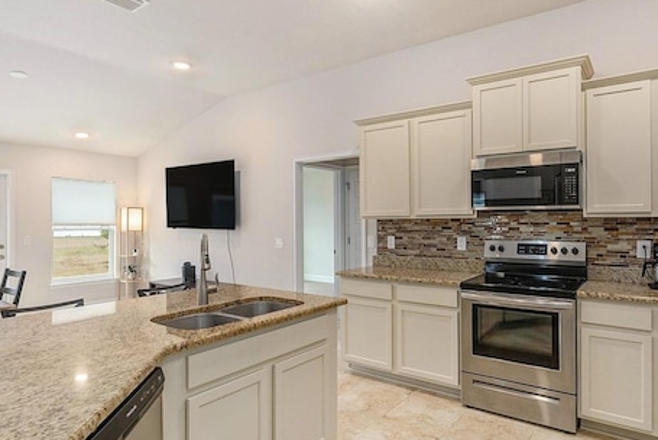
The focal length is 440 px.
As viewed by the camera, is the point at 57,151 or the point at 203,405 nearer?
the point at 203,405

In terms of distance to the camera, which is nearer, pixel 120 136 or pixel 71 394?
pixel 71 394

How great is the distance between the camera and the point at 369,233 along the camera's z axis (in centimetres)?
428

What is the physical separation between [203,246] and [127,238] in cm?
518

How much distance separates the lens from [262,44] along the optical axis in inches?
156

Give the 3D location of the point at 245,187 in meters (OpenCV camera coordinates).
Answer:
(-0.99, -0.39, 5.35)

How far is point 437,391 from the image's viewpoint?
330 centimetres

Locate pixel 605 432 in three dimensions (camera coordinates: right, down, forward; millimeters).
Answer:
(1696, 1296, 2589)

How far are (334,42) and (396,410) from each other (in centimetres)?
304

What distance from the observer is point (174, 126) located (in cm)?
617

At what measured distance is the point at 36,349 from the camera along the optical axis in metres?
1.54

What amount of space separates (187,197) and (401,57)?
3358mm

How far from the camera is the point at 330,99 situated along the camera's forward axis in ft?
14.8

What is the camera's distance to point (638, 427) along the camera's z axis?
2.40m

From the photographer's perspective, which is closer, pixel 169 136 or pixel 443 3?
pixel 443 3

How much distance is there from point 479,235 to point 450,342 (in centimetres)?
93

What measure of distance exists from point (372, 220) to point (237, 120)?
89.3 inches

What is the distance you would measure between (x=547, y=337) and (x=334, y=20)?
9.12 feet

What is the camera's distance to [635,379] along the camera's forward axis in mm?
2405

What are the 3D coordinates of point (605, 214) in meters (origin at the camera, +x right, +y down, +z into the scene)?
(1.78, -0.03, 2.72)

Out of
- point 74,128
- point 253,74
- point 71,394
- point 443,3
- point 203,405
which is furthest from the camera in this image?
point 74,128

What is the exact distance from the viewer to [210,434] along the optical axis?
1771 mm

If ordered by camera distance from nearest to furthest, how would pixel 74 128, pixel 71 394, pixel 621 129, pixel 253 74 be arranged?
pixel 71 394 → pixel 621 129 → pixel 253 74 → pixel 74 128
